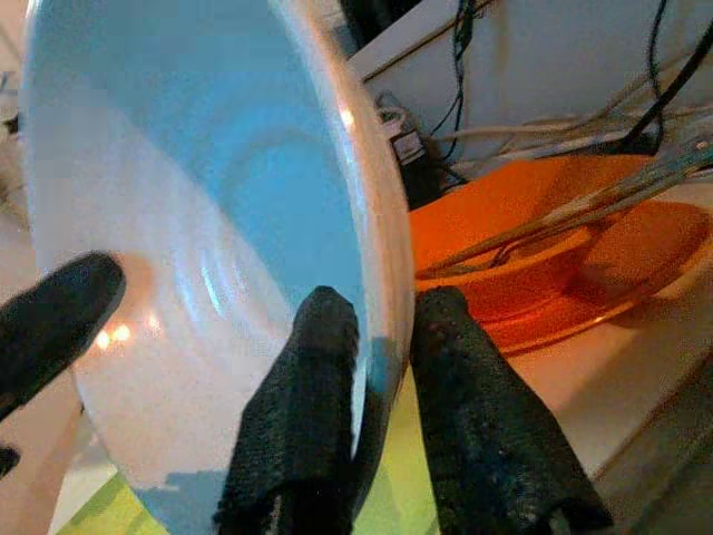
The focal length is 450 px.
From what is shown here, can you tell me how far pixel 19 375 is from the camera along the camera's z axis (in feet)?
0.52

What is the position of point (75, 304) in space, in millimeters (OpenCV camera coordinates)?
(-102, 16, 167)

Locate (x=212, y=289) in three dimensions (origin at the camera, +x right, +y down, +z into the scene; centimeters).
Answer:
(-5.5, 1.1, 17.9)

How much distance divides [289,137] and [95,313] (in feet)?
0.35

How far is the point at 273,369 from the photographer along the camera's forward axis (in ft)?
0.24

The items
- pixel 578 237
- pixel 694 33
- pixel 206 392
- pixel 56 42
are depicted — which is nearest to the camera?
pixel 56 42

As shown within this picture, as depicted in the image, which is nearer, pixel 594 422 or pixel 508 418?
pixel 508 418

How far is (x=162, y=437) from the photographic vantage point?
0.533ft

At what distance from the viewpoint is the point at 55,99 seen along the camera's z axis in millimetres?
149

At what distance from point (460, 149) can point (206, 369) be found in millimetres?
509

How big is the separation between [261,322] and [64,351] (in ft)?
0.24

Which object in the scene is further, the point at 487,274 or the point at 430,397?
the point at 487,274

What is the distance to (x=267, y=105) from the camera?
0.13 meters

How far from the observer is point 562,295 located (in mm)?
265

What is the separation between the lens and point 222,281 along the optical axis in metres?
0.18

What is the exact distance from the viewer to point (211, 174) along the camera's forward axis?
16.7cm

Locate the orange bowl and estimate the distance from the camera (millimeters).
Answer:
[490,198], 354 millimeters

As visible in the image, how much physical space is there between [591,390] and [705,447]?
4.9 centimetres
